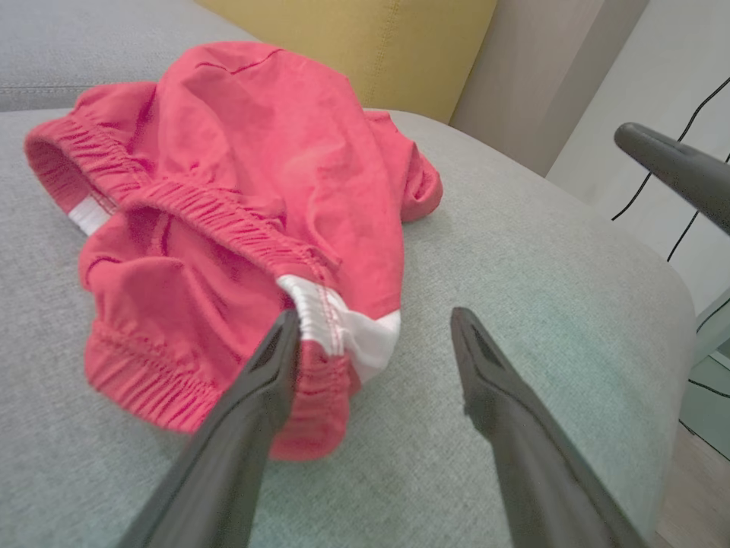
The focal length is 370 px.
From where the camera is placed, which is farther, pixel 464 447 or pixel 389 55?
pixel 389 55

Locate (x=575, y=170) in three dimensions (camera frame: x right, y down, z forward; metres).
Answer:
(0.556, -0.272, 0.967)

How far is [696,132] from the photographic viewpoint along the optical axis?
790mm

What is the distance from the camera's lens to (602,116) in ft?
2.935

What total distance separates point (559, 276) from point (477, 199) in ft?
0.373

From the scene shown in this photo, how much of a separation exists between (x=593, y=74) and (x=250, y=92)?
0.952 meters

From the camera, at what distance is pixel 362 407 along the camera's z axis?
15.7cm

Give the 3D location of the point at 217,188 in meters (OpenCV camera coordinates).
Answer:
(-0.058, -0.034, 0.149)

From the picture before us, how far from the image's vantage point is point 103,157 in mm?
148

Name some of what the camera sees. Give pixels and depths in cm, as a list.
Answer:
- garment [253,151]: 18.8 cm

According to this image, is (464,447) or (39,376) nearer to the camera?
(39,376)

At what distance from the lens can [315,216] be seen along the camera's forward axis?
0.168 metres

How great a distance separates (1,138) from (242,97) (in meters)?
0.155

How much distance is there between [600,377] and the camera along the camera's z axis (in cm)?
22.1

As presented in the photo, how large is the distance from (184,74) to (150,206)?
0.321 feet

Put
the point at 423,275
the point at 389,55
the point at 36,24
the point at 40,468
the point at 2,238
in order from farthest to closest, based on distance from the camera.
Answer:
1. the point at 389,55
2. the point at 36,24
3. the point at 423,275
4. the point at 2,238
5. the point at 40,468

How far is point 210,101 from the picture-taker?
7.39 inches

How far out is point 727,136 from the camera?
2.482 ft
